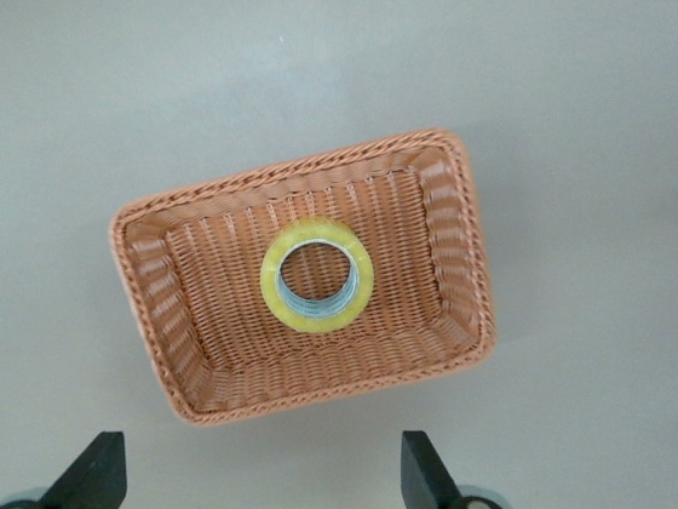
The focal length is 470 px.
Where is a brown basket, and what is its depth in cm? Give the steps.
Position in the image: (189, 246)
Edges: (138, 321), (482, 240)
Size in the image = √((482 - 138)² + (321 - 240)²) = 353 px
True size ≈ 34.5 cm
Depth = focal length · true size / size in the image = 470 · 34.5 / 353 = 45.9 cm
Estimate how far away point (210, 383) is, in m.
0.524
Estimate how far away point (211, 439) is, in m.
0.568
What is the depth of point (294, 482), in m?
0.583
